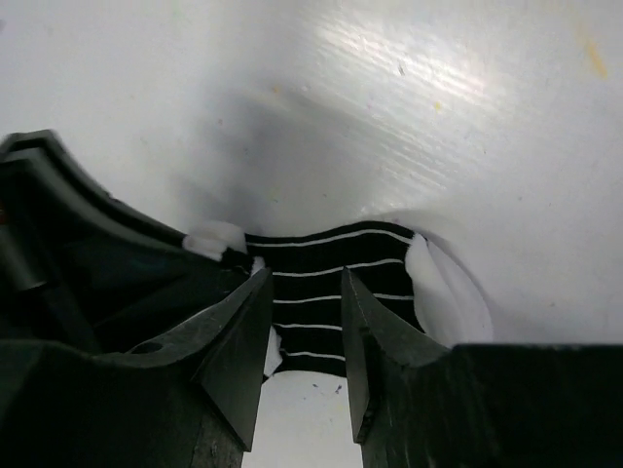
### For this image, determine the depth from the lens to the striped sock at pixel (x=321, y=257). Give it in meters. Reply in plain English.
The depth of the striped sock at pixel (x=321, y=257) is 0.206 meters.

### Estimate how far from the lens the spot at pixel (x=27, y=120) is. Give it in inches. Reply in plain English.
Looking through the camera, the spot at pixel (x=27, y=120) is about 14.1 inches away.

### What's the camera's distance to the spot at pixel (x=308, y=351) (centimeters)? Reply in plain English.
From the viewpoint of this photo, the spot at pixel (x=308, y=351) is 21.9 centimeters away.

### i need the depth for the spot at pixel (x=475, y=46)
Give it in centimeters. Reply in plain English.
The z-distance from the camera to the spot at pixel (x=475, y=46) is 15.2 centimeters.

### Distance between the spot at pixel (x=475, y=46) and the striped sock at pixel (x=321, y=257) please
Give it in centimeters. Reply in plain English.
The straight-line distance between the spot at pixel (x=475, y=46) and the striped sock at pixel (x=321, y=257) is 12.0 centimeters.

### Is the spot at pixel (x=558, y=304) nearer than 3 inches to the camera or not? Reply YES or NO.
NO

